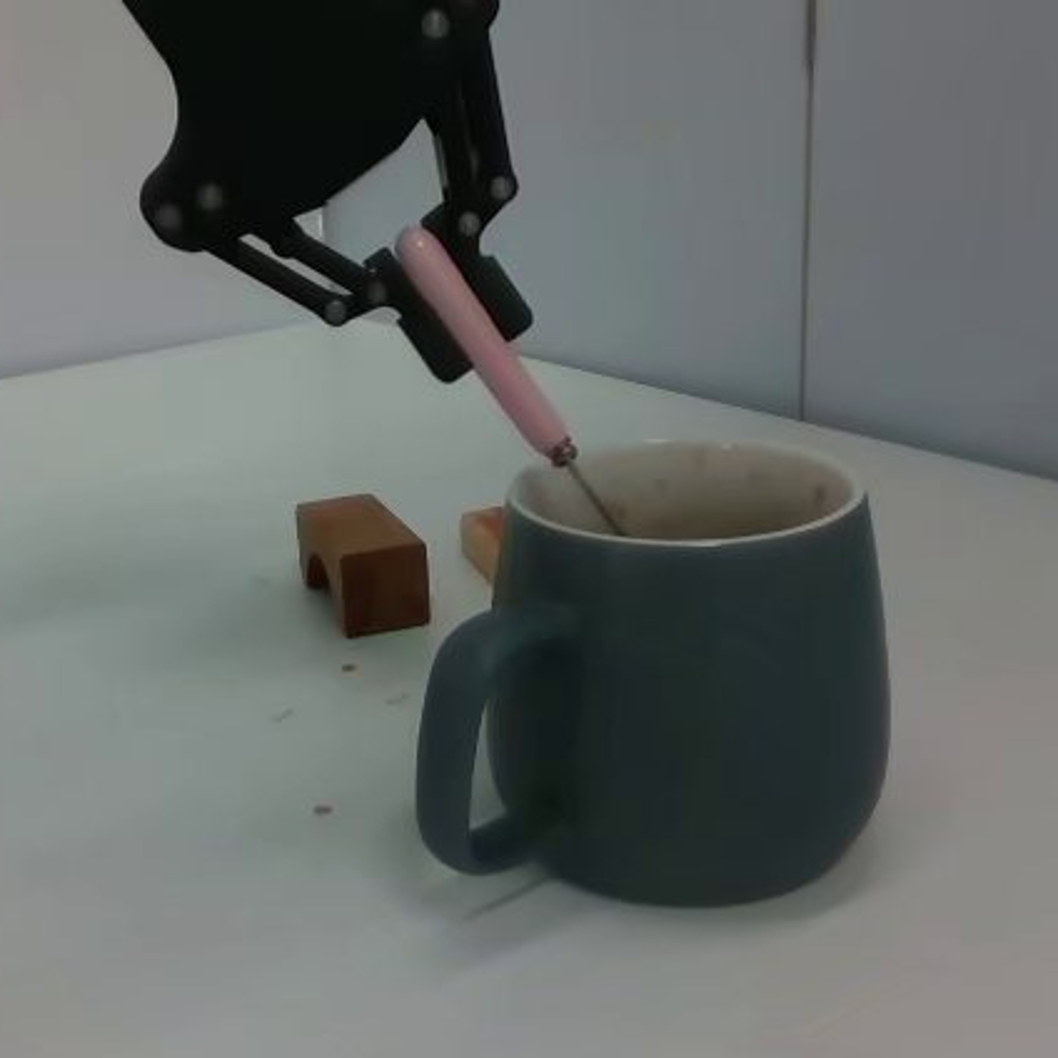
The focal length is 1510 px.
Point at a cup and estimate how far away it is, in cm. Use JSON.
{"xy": [679, 677], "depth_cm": 32.0}
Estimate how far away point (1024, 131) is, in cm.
58.1
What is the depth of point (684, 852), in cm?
33.5
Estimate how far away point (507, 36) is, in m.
0.80
